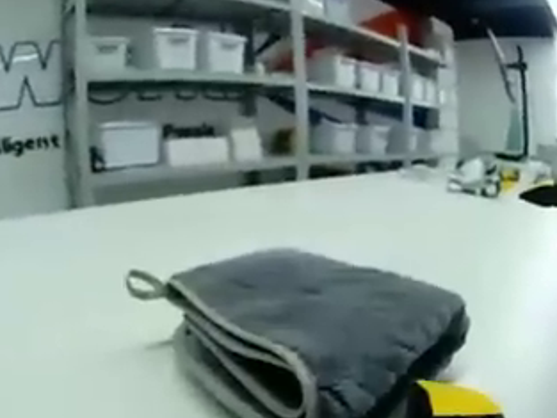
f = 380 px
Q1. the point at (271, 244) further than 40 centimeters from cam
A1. yes

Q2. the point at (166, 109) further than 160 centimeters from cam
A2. yes

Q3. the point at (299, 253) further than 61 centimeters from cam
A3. no

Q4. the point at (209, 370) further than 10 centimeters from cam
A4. yes

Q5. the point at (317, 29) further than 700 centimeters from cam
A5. no

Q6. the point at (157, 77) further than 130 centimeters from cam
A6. yes

